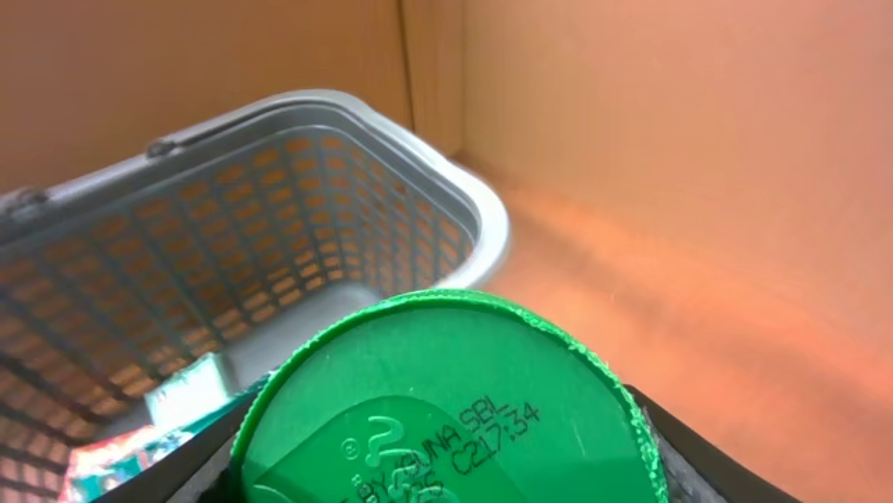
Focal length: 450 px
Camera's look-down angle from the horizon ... 46 degrees
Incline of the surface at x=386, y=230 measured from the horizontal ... 84 degrees
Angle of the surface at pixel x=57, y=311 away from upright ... 3 degrees
